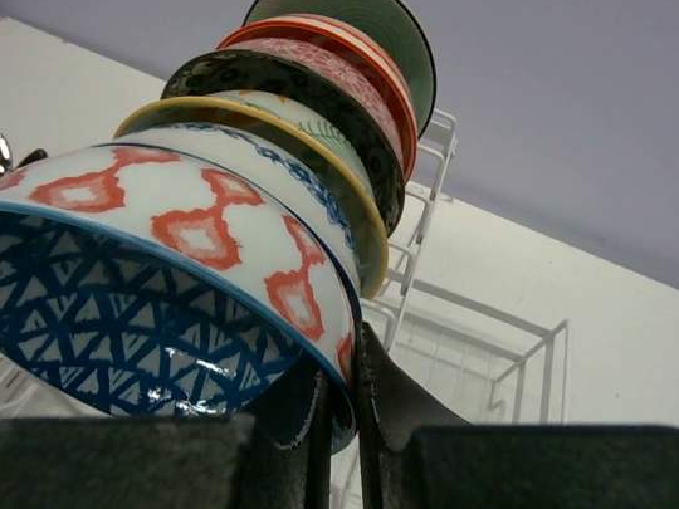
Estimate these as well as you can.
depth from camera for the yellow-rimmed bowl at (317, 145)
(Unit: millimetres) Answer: 164mm
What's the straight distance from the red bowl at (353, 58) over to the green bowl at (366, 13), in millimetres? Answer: 46mm
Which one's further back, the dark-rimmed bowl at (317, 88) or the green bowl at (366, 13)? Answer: The green bowl
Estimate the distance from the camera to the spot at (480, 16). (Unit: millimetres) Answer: 493mm
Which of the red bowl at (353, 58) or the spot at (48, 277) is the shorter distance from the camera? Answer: The spot at (48, 277)
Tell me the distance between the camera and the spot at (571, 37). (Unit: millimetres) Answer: 480mm
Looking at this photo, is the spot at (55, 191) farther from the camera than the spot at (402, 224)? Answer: No
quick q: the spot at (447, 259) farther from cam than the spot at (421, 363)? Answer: Yes
